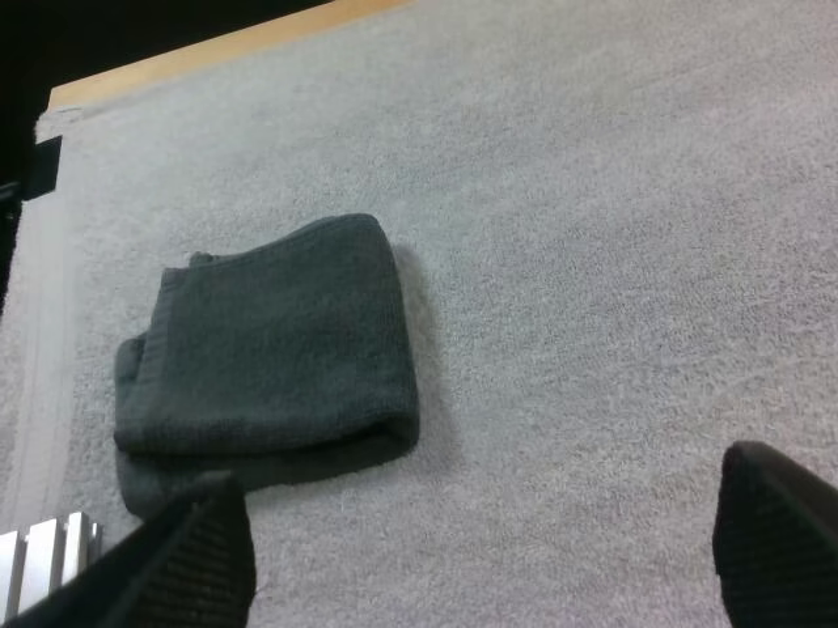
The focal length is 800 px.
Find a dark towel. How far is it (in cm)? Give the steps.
Location: (269, 372)
Edges: (117, 391), (407, 331)
Size in pixels = sqrt((407 - 117)^2 + (391 - 331)^2) = 296 px
True size ≈ 13.7 cm
Depth = focal length * true size / size in pixels = 800 * 13.7 / 296 = 37.0 cm
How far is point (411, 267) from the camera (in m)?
0.422
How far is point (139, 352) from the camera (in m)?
0.386
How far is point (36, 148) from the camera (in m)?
0.585
